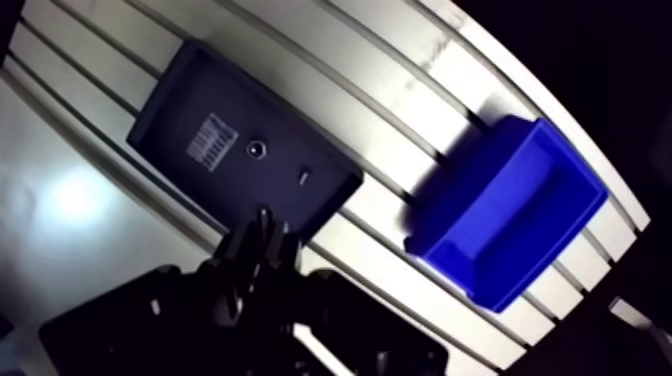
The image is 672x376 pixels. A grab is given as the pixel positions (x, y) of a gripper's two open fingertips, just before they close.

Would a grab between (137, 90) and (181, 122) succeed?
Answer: Yes

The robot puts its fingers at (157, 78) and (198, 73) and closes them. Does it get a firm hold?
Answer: No

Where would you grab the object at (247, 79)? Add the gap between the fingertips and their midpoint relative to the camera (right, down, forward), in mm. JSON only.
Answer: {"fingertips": [[243, 99], [267, 68]], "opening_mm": 37, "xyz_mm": [-71, -106, 338]}

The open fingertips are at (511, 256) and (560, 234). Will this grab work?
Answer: No

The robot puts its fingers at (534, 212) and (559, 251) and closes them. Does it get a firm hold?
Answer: Yes

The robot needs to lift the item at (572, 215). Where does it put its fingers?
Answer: [[484, 130], [520, 162]]

